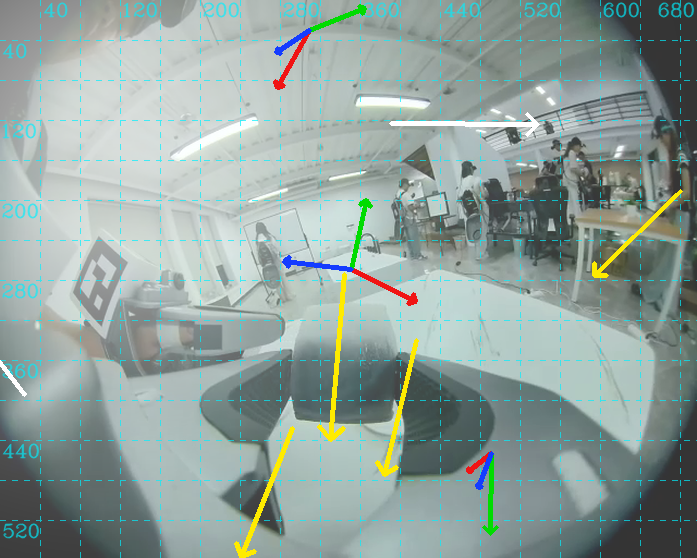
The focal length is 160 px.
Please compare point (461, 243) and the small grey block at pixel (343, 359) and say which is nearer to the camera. The small grey block at pixel (343, 359) is nearer the lens.
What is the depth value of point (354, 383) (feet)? It's roughly 0.2 ft from the lens.
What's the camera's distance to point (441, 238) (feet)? 11.9 ft or so.
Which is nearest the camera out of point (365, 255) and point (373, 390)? Point (373, 390) is nearer.
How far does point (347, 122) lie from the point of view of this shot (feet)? Its depth is about 7.6 ft.
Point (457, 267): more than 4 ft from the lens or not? Yes.
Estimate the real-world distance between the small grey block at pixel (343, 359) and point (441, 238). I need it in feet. They're about 14.1 ft apart.
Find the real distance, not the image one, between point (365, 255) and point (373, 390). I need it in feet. I get 7.4 ft.
